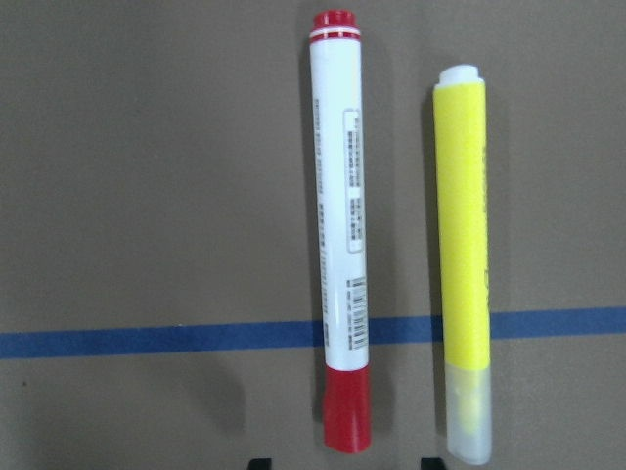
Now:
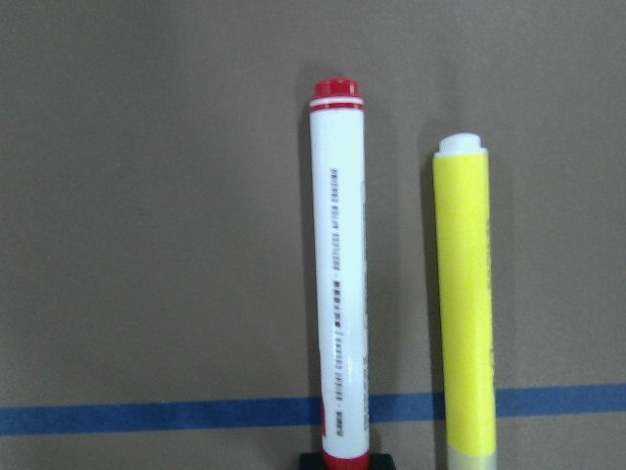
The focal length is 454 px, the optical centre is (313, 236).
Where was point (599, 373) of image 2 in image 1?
[587, 297]
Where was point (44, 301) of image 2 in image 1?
[68, 230]
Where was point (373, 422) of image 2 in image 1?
[374, 343]
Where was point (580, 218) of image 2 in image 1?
[572, 149]
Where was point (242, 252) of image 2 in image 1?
[252, 183]
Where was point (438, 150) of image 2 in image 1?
[438, 82]
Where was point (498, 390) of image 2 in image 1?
[492, 313]
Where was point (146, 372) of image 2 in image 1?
[164, 297]
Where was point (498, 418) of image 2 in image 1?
[492, 338]
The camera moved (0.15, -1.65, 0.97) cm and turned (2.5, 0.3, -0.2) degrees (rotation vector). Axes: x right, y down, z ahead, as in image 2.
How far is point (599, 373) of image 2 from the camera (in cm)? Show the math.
Match in image 1: (587, 297)
Lens distortion: small
Corrected for the turn = (587, 297) rotated by (-2.5, -0.3, 0.2) degrees = (585, 318)
Disparity in y = 318 - 373 = -55 px
Pixels from centre = 318 - 236 = 82 px
Depth = (focal length · move down - pixels from centre · move ahead) / disparity = (454 · (-1.65) - 82 · 0.97) / (-55) = (-749.1 - 79.54) / (-55) = -828.64 / (-55) = 15.1 cm
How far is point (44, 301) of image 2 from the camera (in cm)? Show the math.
Match in image 1: (68, 230)
Lens distortion: small
Corrected for the turn = (68, 230) rotated by (-2.5, -0.3, 0.2) degrees = (65, 249)
Disparity in y = 249 - 301 = -52 px
Pixels from centre = 249 - 236 = 13 px
Depth = (focal length · move down - pixels from centre · move ahead) / disparity = (454 · (-1.65) - 13 · 0.97) / (-52) = (-749.1 - 12.61) / (-52) = -761.71 / (-52) = 14.6 cm
